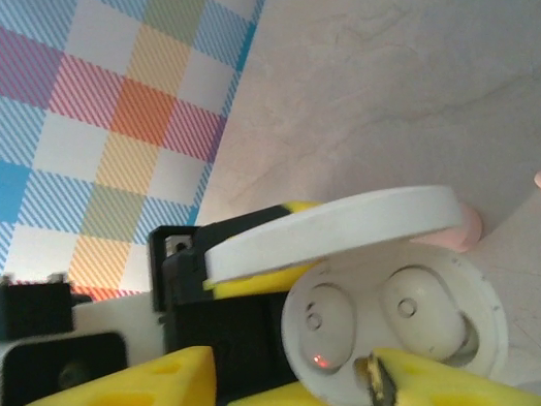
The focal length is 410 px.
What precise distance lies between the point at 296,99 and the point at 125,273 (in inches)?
16.77

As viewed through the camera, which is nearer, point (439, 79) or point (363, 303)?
point (363, 303)

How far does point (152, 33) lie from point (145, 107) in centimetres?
11.6

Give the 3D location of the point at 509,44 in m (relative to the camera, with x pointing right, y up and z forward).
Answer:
(0.192, 0.127, 0.321)

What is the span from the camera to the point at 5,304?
0.114 meters

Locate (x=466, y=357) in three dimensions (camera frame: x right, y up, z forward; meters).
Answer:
(0.044, -0.035, 0.088)

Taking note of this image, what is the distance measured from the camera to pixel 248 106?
25.26 inches

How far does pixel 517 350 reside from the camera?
0.265 m

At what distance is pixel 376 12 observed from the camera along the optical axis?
456 mm

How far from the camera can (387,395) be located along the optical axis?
2.95 inches

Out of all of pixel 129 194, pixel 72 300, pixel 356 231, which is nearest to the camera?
pixel 356 231

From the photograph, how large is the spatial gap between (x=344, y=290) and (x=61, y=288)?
0.087 meters

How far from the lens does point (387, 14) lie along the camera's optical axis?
0.440 m

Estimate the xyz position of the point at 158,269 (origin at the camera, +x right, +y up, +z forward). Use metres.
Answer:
(-0.045, -0.026, 0.163)

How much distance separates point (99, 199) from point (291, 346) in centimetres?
62.1

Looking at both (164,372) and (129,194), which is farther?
(129,194)

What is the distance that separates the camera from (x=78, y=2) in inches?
23.38

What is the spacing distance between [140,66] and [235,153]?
20.6cm

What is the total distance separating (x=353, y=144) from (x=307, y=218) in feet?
1.243

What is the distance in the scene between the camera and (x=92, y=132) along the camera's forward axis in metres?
0.639

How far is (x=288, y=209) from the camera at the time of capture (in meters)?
0.126

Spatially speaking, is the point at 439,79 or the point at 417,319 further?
the point at 439,79

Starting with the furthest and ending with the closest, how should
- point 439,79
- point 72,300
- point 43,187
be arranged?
point 43,187
point 439,79
point 72,300
